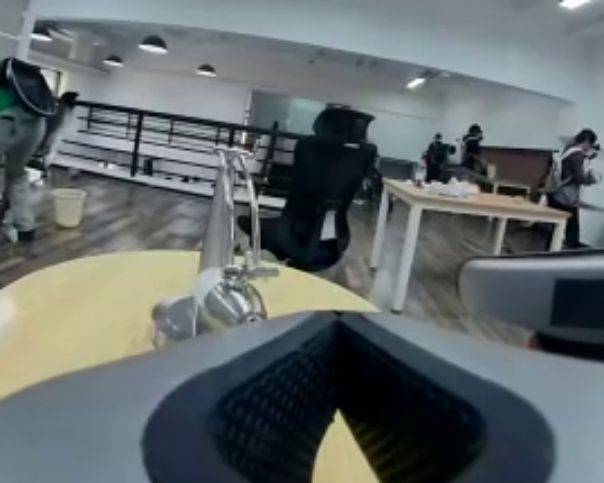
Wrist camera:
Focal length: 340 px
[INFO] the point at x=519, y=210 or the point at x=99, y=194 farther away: The point at x=99, y=194
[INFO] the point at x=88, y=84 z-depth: 514 centimeters
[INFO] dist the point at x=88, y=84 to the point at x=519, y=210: 666 centimeters
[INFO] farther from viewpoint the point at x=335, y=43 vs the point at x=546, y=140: The point at x=546, y=140
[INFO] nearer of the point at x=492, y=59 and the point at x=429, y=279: The point at x=429, y=279
